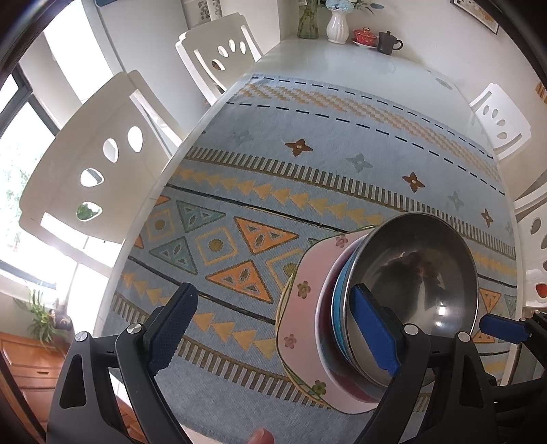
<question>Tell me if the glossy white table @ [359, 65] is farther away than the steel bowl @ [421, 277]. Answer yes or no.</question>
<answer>Yes.</answer>
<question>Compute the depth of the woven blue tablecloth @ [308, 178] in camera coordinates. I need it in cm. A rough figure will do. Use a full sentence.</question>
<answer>The distance from the camera to the woven blue tablecloth @ [308, 178] is 28 centimetres.</answer>
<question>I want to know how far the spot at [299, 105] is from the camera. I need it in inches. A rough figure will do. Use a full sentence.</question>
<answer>Along the camera's viewing axis, the spot at [299, 105] is 14 inches out.</answer>
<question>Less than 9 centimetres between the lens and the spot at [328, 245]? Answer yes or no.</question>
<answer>No.</answer>
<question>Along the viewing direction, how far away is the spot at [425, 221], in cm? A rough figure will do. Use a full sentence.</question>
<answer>The z-distance from the camera to the spot at [425, 221] is 11 centimetres.</answer>
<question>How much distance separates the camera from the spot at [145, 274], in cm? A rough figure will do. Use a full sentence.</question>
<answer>The distance from the camera to the spot at [145, 274] is 24 centimetres.</answer>
